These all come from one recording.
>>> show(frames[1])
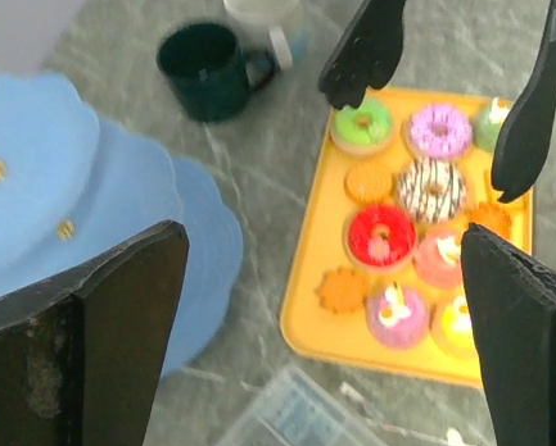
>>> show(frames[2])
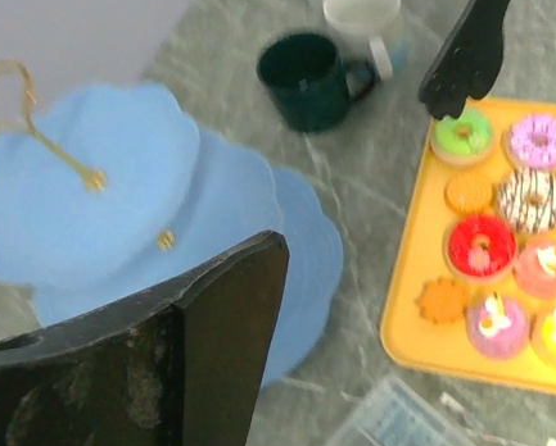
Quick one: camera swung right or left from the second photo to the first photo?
Right.
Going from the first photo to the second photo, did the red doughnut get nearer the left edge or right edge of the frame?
Right edge.
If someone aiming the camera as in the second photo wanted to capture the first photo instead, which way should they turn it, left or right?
Right.
